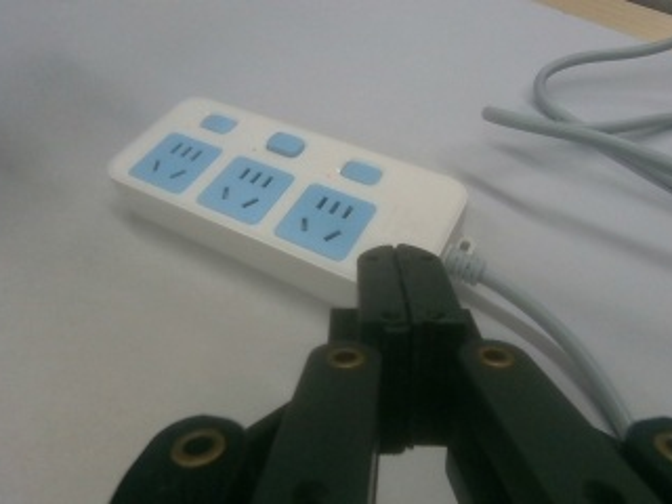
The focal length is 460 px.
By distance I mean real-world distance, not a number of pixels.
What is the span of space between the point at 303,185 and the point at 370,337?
0.462 ft

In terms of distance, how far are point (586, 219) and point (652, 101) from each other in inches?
4.66

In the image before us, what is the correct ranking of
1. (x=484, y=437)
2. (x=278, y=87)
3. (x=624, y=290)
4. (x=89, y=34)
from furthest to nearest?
(x=89, y=34) → (x=278, y=87) → (x=624, y=290) → (x=484, y=437)

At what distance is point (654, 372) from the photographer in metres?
0.181

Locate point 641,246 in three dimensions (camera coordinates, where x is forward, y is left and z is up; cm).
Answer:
(21.8, -15.1, 0.3)

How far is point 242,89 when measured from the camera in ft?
1.002

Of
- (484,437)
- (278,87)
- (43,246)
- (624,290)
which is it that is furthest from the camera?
(278,87)

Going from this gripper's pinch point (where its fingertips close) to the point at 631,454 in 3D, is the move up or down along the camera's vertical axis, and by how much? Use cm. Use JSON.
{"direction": "down", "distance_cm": 1.9}

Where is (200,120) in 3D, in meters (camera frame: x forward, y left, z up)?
(0.245, 0.072, 0.070)

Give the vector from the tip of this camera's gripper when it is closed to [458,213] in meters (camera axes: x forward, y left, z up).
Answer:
(0.086, -0.040, 0.023)

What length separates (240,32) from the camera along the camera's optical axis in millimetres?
347

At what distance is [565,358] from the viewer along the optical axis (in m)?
0.187

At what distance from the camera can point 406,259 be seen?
0.110 meters

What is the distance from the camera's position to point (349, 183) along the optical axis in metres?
0.211

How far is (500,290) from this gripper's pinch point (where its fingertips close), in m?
0.100

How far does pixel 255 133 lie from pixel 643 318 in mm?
203

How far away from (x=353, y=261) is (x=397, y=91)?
15.9 cm

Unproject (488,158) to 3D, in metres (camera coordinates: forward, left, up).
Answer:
(0.257, -0.087, 0.053)

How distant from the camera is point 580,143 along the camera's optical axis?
0.854 feet

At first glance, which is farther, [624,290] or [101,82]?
[101,82]

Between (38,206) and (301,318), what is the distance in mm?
164

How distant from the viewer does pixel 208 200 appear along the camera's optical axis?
0.209 metres

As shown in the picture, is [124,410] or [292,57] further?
[292,57]

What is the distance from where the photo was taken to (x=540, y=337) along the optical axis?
0.635 ft

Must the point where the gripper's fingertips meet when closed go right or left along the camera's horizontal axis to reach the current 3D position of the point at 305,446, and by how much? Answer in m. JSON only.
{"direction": "left", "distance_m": 0.017}

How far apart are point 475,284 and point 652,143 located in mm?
152

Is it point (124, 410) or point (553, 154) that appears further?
point (553, 154)
